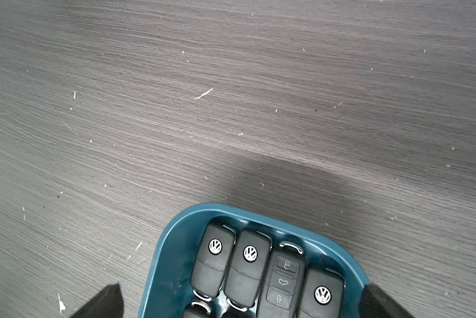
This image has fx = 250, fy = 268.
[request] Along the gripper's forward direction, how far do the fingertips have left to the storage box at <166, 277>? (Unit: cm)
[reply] 8.0 cm.
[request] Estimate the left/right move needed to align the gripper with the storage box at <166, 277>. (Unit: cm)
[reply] Just about 7.1 cm left.
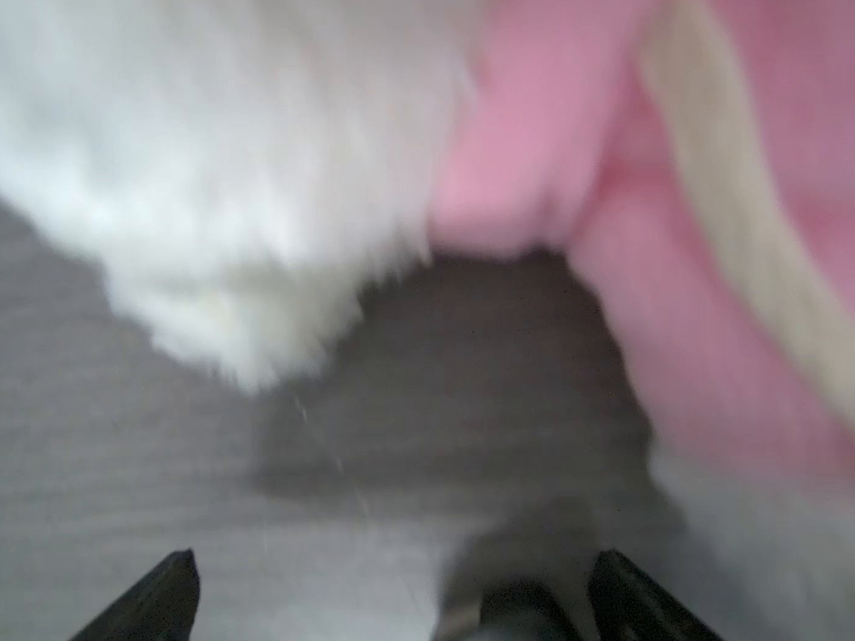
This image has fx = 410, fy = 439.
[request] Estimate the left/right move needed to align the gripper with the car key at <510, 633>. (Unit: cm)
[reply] Just about 2.2 cm right.
